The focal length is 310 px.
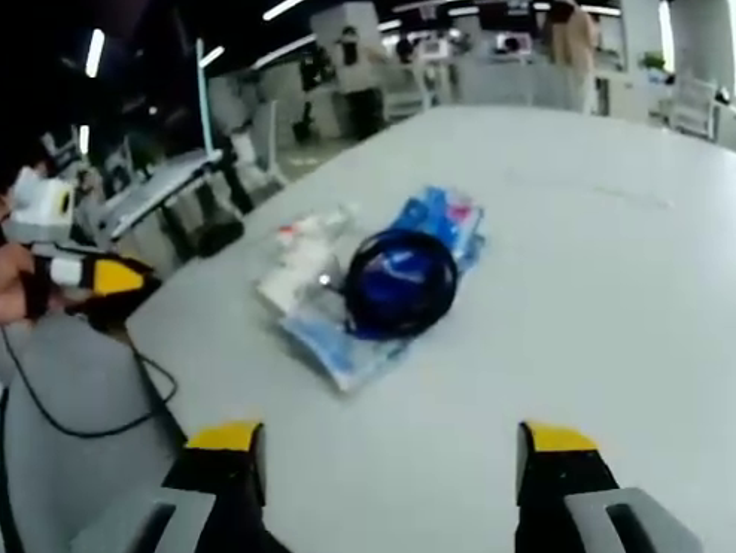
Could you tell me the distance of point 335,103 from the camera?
140.14 inches

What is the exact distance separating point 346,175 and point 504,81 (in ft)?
8.226

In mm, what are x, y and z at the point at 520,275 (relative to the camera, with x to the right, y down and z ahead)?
(155, -2, 296)

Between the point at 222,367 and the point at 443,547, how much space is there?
0.268m

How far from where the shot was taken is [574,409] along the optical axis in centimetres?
17.7

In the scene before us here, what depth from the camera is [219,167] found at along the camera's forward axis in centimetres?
67.3

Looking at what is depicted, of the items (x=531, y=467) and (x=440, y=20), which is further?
(x=440, y=20)

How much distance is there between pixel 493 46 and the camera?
2.429 meters

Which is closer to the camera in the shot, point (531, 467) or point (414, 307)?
point (531, 467)

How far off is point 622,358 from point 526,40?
11.004 ft

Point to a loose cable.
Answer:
(85, 434)

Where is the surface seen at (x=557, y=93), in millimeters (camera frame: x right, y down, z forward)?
(1573, -1563, 1978)

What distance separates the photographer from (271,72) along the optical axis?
3.819 metres

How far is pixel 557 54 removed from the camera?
1.750 metres

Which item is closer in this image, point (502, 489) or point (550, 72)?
point (502, 489)

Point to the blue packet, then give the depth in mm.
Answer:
[444,213], 337 mm

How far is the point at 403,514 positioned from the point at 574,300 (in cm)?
23.4

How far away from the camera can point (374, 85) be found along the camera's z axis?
2864mm

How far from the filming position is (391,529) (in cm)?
15.1
